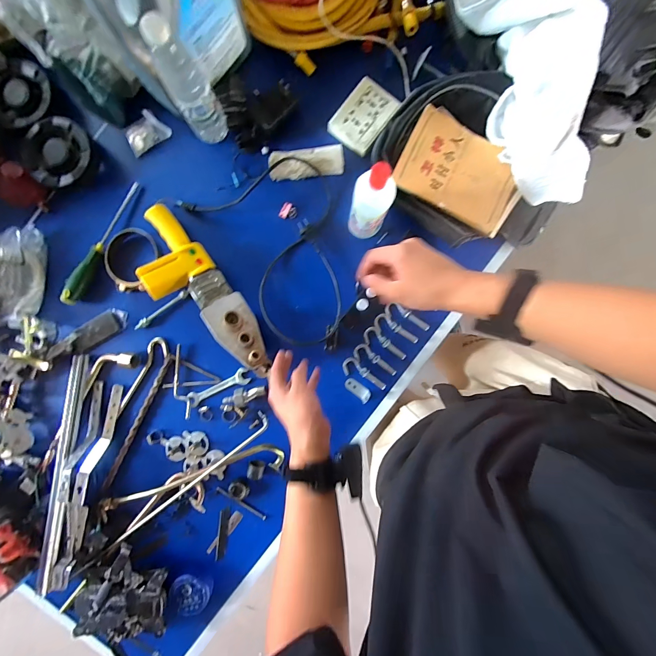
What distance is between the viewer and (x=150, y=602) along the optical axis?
0.578 metres

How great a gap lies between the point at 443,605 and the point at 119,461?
62.1cm

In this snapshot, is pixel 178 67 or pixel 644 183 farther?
pixel 644 183

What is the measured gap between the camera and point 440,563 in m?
0.264

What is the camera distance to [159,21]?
0.424m

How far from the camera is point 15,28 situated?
57.1cm

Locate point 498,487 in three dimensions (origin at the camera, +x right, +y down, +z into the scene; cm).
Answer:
(13.6, 12.7, 26.3)

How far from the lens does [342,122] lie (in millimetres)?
603

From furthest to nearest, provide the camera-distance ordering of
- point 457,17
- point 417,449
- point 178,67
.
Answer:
point 457,17 > point 178,67 > point 417,449

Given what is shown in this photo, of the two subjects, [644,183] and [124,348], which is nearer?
[124,348]

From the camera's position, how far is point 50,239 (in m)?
0.630

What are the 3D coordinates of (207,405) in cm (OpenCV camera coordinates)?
(-22.9, 14.7, 62.7)

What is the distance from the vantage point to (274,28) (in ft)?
1.903

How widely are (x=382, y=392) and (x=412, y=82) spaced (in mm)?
582

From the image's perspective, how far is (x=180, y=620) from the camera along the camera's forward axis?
618mm

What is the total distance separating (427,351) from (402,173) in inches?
12.55

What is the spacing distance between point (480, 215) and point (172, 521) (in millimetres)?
792

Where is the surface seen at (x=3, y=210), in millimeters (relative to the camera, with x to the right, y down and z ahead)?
(-623, -226, 633)

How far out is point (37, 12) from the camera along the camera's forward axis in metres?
0.519

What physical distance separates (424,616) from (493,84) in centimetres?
71.7

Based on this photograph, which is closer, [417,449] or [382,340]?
[417,449]

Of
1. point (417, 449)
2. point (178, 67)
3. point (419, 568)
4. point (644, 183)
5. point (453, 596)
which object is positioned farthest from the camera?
point (644, 183)

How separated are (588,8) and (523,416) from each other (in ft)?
1.831
